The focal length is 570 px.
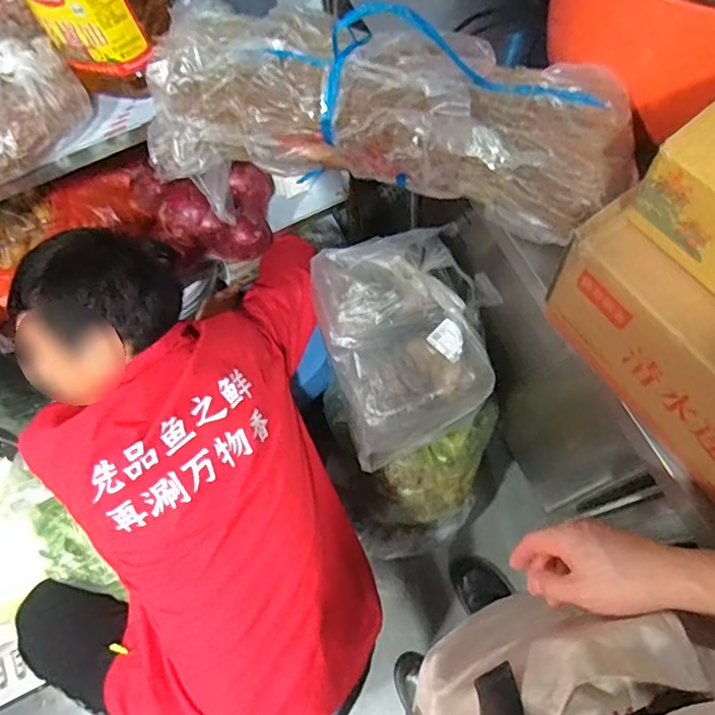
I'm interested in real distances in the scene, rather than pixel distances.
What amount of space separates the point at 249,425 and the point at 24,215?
637mm

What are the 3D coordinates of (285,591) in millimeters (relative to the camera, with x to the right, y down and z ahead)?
(-102, 334, 811)

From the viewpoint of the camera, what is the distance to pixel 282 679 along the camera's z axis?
825mm

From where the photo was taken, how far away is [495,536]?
1444mm

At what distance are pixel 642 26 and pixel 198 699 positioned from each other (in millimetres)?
1033

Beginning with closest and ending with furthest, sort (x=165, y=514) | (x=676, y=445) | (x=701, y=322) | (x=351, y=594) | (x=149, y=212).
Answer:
(x=701, y=322) < (x=676, y=445) < (x=165, y=514) < (x=351, y=594) < (x=149, y=212)

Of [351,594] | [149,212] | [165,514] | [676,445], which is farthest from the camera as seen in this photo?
[149,212]

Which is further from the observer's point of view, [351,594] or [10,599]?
[10,599]

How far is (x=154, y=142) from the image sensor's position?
2.644 ft

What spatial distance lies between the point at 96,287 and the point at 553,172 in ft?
1.92

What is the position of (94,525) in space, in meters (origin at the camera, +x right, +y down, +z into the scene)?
(-0.352, 0.226, 0.763)

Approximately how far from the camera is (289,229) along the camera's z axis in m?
1.25

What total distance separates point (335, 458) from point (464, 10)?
0.87 m

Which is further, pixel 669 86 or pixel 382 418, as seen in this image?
pixel 382 418

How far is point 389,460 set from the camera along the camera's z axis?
102.8cm

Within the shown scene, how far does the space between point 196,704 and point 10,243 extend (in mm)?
848

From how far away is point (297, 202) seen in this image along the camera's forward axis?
4.007 ft

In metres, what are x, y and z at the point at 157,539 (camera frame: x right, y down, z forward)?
(-0.267, 0.244, 0.760)

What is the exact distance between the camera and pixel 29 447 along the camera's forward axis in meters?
0.74

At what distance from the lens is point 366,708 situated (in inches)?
49.47

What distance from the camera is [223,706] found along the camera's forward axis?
2.629 ft

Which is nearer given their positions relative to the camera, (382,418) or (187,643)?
(187,643)

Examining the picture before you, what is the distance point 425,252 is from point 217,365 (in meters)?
0.42
